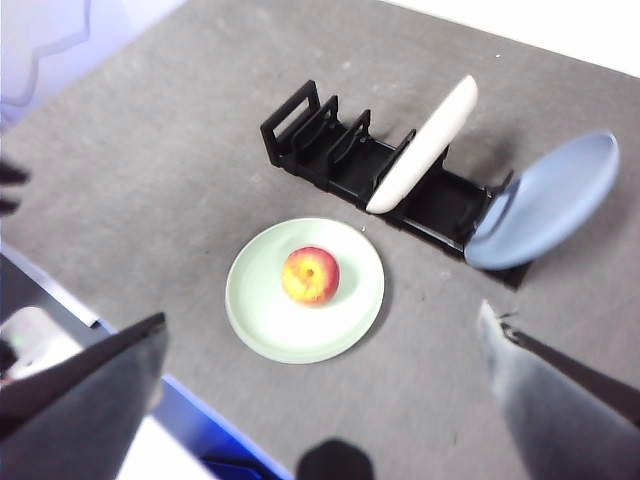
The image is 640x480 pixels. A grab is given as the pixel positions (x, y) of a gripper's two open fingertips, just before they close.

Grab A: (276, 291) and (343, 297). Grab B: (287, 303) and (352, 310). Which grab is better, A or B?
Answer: A

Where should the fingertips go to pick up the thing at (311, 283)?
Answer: [[275, 291], [347, 271]]

